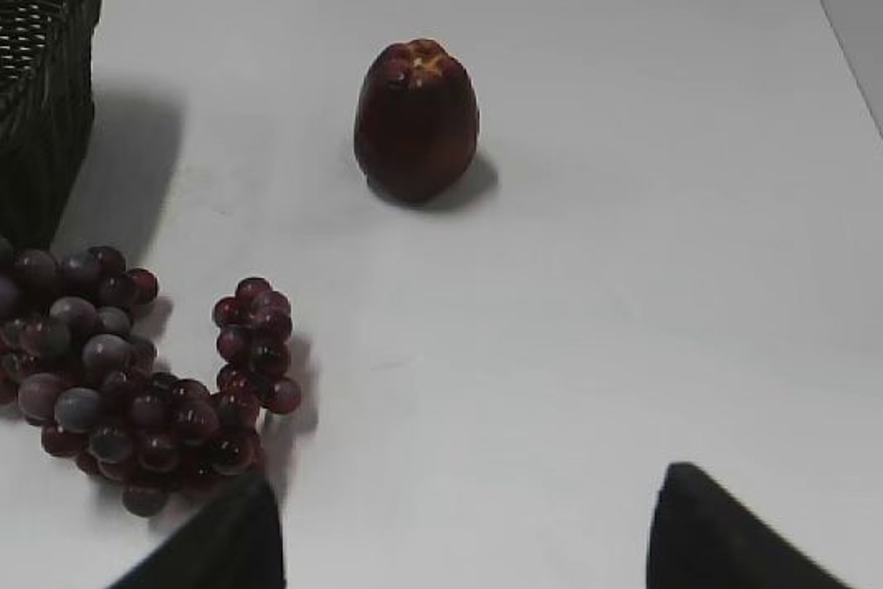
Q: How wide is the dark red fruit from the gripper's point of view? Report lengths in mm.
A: about 74 mm
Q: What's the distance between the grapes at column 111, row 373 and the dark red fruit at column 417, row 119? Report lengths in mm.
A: about 221 mm
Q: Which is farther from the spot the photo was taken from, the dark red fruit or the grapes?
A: the dark red fruit
